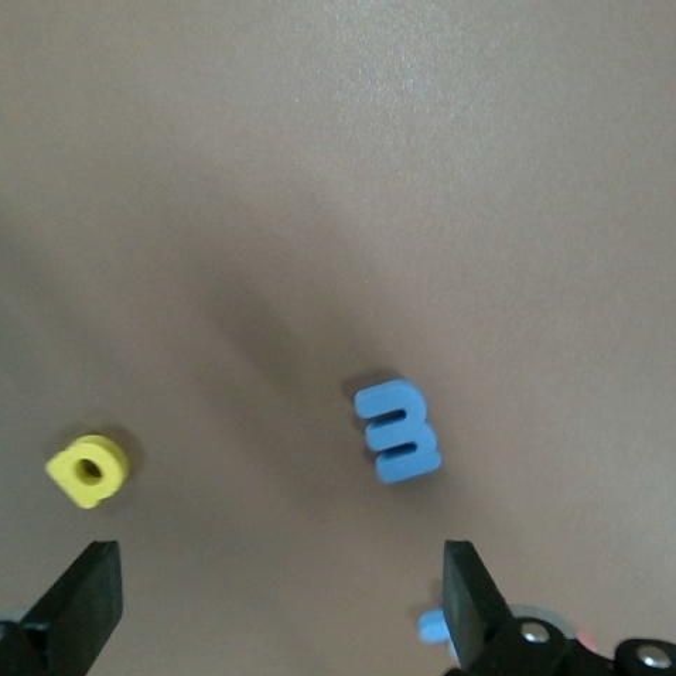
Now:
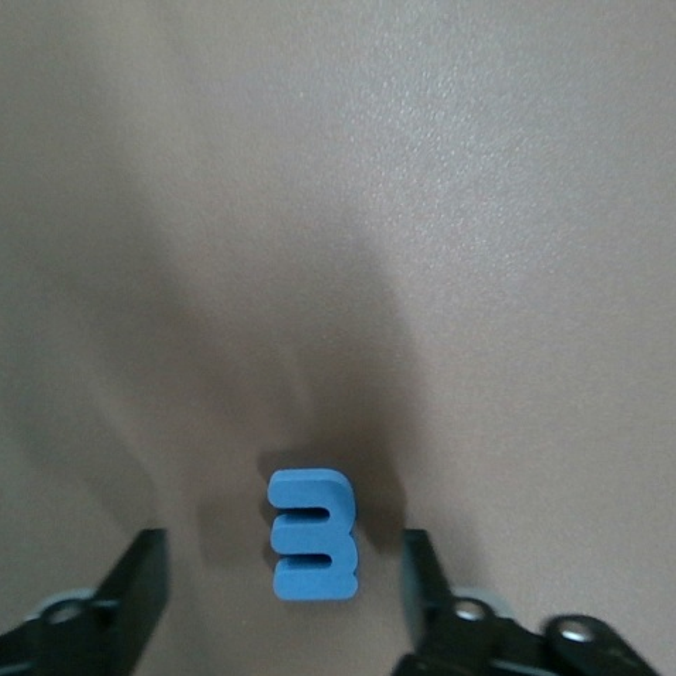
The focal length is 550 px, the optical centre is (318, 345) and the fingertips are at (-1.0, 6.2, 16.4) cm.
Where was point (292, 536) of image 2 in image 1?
[383, 436]
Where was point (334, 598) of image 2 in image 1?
[426, 472]
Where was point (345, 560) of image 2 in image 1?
[427, 442]
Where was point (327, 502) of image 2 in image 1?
[402, 404]
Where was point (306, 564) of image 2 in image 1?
[398, 454]
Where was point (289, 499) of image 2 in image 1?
[373, 410]
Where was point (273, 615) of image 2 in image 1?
[383, 496]
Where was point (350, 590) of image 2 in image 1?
[436, 462]
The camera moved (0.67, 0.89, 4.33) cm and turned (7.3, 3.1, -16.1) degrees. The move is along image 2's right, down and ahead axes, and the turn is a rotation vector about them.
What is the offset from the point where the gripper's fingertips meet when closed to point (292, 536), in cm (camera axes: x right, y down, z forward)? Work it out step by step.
Match in image 1: (383, 436)
Lens distortion: small
With the camera's turn undone = (383, 436) rotated by (-7.3, -3.1, 16.1) degrees = (316, 519)
Parallax in x = 316 - 292 = 24 px
Pixels from centre = 316 - 318 = -2 px
Depth = (focal length · move right - pixels from centre · move ahead) / parallax = (550 · 0.67 - (-2) · 4.33) / 24 = (368.5 - (-8.66)) / 24 = 377.16 / 24 = 15.7 cm
Right of the camera = (x - centre x) · depth / focal length = (292 - 318) · 15.7 / 550 = -0.7 cm
Down from the camera = (y - centre y) · depth / focal length = (536 - 345) · 15.7 / 550 = 5.5 cm
Offset = (right, down, depth) - fingertips = (-0.7, 5.5, 15.7) - (-1.0, 6.2, 16.4) = (0.3, -0.7, -0.7) cm
If I closed now, would that point be between the fingertips? yes
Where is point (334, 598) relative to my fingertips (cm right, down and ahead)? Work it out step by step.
Match in image 1: (426, 472)
Lens distortion: small
With the camera's turn undone = (426, 472) rotated by (-7.3, -3.1, 16.1) degrees = (349, 568)
Parallax in y = 568 - 598 = -30 px
Pixels from centre = 568 - 345 = 223 px
Depth = (focal length · move down - pixels from centre · move ahead) / parallax = (550 · 0.89 - 223 · 4.33) / (-30) = (489.5 - 965.59) / (-30) = -476.09 / (-30) = 15.9 cm
Right of the camera = (x - centre x) · depth / focal length = (334 - 318) · 15.9 / 550 = 0.5 cm
Down from the camera = (y - centre y) · depth / focal length = (598 - 345) · 15.9 / 550 = 7.3 cm
Offset = (right, down, depth) - fingertips = (0.5, 7.3, 15.9) - (-1.0, 6.2, 16.4) = (1.5, 1.1, -0.5) cm
If I closed now, would that point be between the fingertips? maybe
